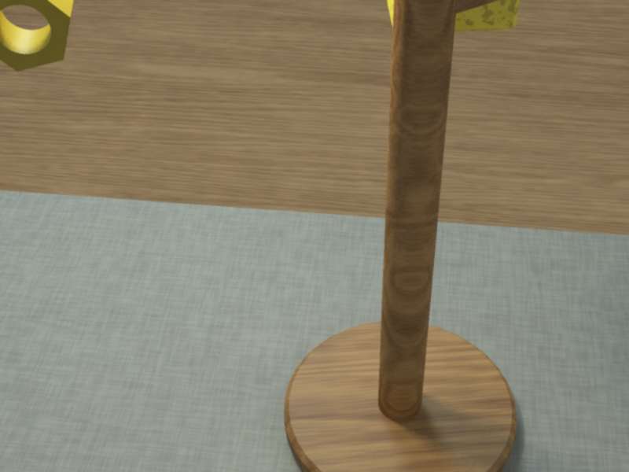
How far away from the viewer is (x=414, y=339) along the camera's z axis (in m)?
0.497

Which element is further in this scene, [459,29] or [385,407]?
[385,407]

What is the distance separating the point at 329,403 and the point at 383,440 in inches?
1.53

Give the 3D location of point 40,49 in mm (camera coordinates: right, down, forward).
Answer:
(-102, -70, 365)

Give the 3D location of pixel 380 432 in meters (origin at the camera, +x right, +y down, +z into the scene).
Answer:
(0.036, 0.108, 0.537)

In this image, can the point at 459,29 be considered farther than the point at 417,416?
No

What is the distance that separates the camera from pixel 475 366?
570 millimetres

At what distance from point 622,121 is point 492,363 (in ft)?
5.414

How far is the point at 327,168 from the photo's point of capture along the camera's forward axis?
199.4cm

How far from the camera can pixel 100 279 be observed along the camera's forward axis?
649mm

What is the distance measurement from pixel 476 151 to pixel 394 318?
1581mm

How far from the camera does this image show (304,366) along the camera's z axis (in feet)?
1.877

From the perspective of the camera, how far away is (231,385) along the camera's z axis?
58.1 cm

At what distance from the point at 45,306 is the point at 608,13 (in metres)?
2.091

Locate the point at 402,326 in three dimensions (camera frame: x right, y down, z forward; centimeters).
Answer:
(4.4, 4.5, 49.0)

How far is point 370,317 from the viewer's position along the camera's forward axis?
0.619 meters

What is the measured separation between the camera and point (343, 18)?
2.431m

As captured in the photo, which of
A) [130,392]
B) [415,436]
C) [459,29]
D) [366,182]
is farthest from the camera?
[366,182]

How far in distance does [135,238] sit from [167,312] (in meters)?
0.076

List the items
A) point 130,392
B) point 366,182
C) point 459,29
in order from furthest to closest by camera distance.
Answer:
point 366,182
point 130,392
point 459,29

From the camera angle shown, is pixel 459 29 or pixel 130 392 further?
pixel 130 392

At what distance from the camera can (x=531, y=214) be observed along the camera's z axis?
1879mm

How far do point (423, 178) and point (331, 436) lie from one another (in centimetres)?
17.9
